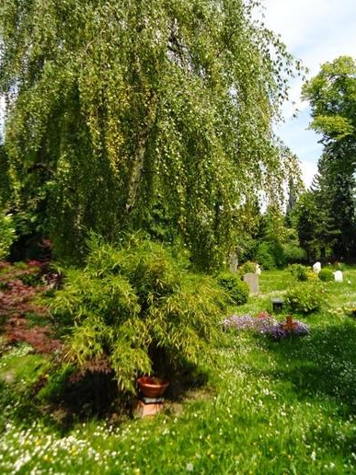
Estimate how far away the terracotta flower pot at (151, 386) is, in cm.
420.3
